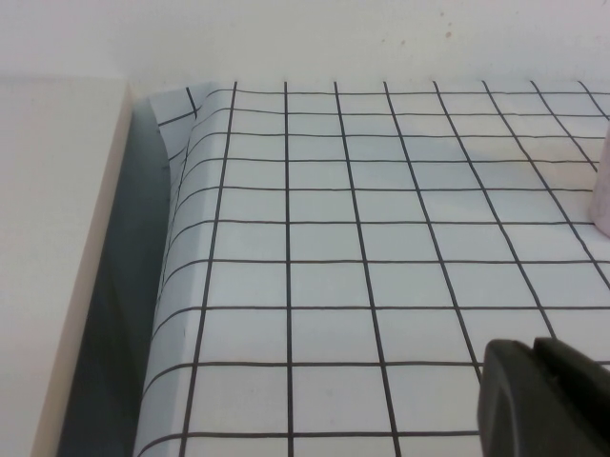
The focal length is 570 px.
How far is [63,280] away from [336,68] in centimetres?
35.9

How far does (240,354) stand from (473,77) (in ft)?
1.455

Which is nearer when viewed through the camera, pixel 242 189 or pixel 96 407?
pixel 242 189

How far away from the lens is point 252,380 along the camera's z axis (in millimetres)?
309

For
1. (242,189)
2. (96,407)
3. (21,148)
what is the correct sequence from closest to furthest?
(242,189) → (21,148) → (96,407)

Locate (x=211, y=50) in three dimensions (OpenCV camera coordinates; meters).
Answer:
(-0.093, -0.191, 0.592)

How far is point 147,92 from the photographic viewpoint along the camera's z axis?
2.029ft

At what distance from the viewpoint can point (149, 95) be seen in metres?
0.620

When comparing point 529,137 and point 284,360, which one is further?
point 529,137

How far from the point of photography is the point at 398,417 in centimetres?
29.3

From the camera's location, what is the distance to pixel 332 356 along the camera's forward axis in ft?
1.056

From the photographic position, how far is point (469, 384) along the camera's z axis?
31.0 centimetres

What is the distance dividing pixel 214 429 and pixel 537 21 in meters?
0.521

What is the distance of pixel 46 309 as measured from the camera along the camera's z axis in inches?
14.80

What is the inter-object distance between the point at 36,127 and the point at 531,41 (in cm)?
50.1

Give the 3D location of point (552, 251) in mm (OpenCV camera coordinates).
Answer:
(172, 11, 399)

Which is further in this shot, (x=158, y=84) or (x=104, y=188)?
(x=158, y=84)

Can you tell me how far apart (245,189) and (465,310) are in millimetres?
193

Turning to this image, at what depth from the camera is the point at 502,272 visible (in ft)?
1.248

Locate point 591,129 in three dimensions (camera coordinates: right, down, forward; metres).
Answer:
(0.271, -0.100, 0.543)

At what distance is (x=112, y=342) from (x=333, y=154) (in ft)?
1.362

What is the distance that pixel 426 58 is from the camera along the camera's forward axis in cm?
60.9

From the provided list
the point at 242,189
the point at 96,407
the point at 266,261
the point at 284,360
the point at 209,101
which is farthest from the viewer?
the point at 96,407
